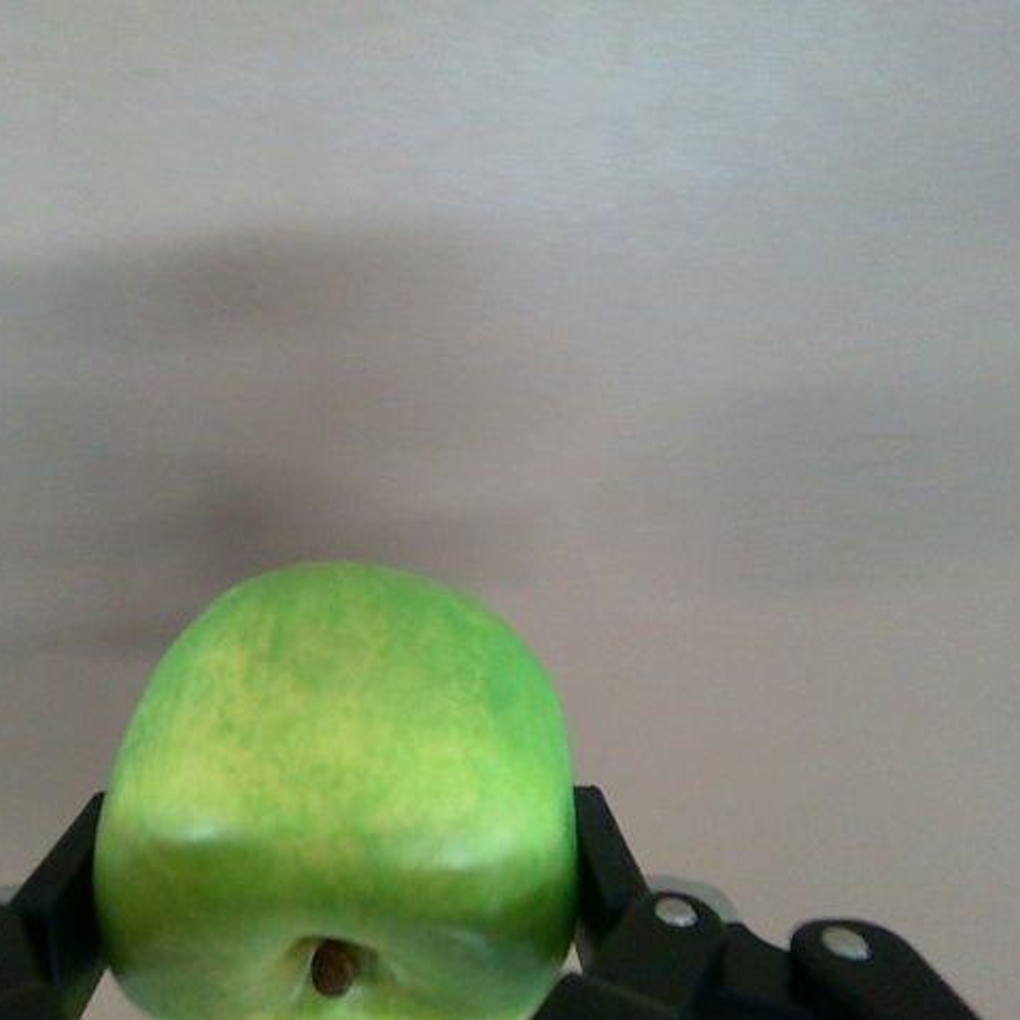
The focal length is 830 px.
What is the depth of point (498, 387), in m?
0.294
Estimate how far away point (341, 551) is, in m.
0.321
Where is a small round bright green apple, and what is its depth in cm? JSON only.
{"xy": [338, 838], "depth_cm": 10.4}
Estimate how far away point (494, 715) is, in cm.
12.0
